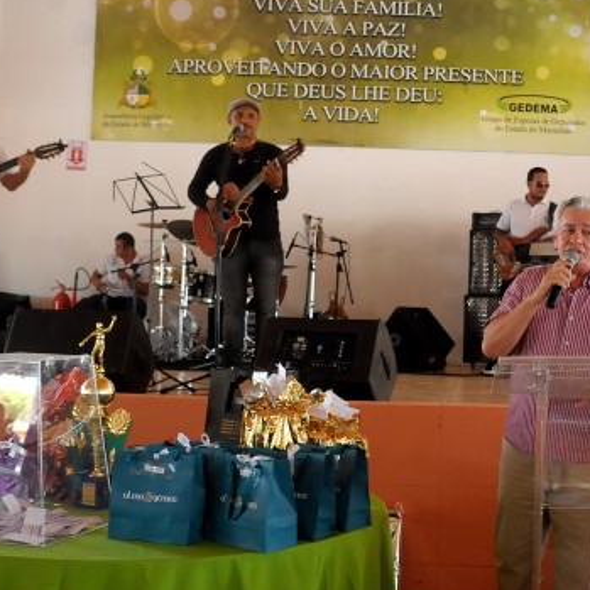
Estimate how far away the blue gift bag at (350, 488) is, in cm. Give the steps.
Opposite edges: (352, 444), (353, 531)
True size ≈ 19.8 cm
Size in the image = √((353 − 352)² + (531 − 444)²) = 87 px
Focal length ≈ 970 px
Distance from the camera = focal length × true size ÷ size in the image = 970 × 19.8 ÷ 87 = 220.8 cm
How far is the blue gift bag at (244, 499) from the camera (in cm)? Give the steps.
Opposite edges: (250, 449), (250, 551)
True size ≈ 20.9 cm
Size in the image = 551 − 449 = 102 px
Distance from the camera = focal length × true size ÷ size in the image = 970 × 20.9 ÷ 102 = 198.8 cm
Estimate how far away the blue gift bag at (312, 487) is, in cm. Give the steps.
Opposite edges: (312, 445), (316, 540)
True size ≈ 20.9 cm
Size in the image = √((316 − 312)² + (540 − 445)²) = 95 px
Distance from the camera = focal length × true size ÷ size in the image = 970 × 20.9 ÷ 95 = 213.4 cm
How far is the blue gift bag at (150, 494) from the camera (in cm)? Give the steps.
Opposite edges: (156, 443), (156, 544)
True size ≈ 20.6 cm
Size in the image = 544 − 443 = 101 px
Distance from the camera = focal length × true size ÷ size in the image = 970 × 20.6 ÷ 101 = 197.8 cm
